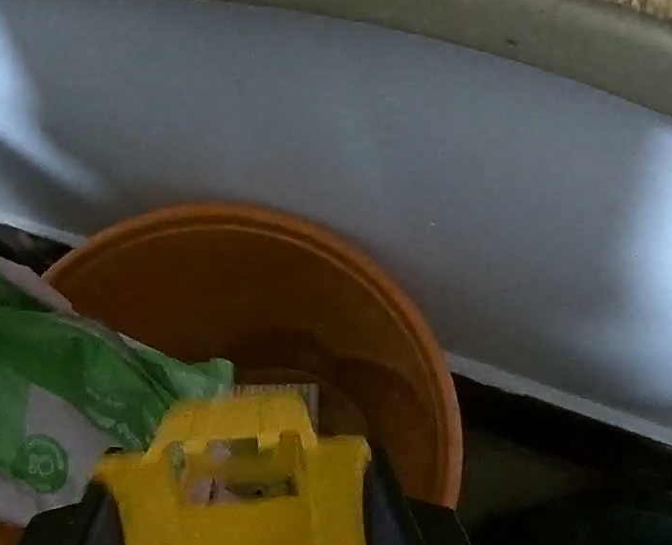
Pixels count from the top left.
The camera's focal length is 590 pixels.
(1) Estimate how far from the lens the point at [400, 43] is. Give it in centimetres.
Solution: 16.2 centimetres.
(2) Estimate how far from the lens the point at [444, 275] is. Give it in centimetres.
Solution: 30.3 centimetres.
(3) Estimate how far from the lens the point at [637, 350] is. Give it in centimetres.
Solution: 29.5 centimetres.
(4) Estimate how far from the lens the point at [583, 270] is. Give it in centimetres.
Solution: 24.5 centimetres.
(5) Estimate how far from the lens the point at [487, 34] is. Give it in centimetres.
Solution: 11.9 centimetres.
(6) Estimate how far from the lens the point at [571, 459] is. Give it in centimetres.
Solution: 43.7 centimetres.
